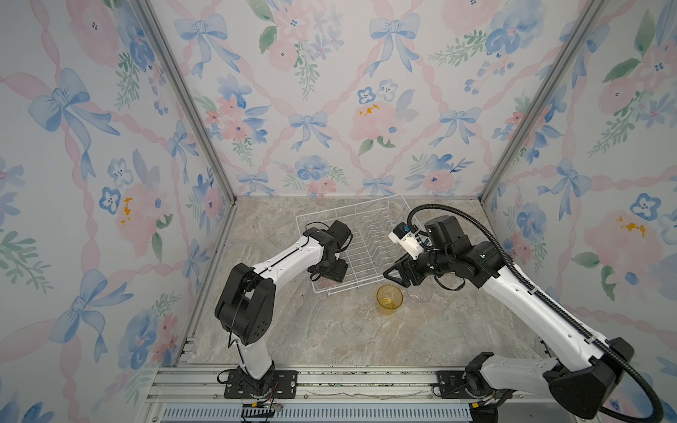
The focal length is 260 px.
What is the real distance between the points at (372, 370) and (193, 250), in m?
0.740
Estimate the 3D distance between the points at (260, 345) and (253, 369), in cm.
8.0
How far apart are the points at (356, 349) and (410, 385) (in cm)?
18.1
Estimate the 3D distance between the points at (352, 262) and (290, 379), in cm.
43.1
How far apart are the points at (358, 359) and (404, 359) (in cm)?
14.0
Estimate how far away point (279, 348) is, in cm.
82.0
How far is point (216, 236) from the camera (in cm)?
115.3
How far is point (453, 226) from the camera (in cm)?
55.4
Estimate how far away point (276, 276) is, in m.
0.504
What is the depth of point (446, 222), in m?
0.550
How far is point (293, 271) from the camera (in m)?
0.554
